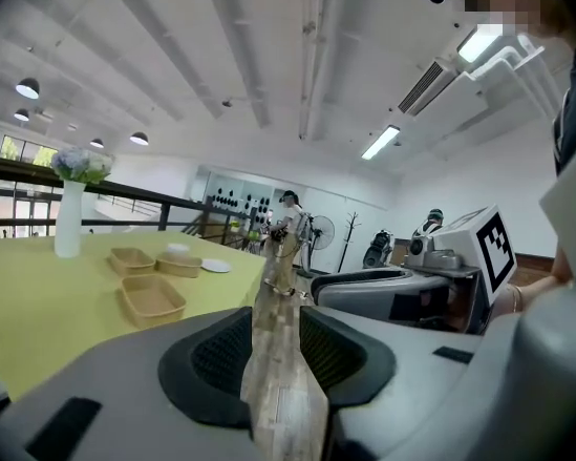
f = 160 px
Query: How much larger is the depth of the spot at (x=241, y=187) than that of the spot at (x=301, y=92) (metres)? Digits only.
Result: 3.37
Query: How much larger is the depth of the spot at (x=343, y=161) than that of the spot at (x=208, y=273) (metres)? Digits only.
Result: 3.35
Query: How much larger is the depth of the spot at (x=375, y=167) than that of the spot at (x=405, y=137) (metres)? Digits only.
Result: 1.42
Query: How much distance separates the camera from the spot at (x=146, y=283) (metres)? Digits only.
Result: 0.32
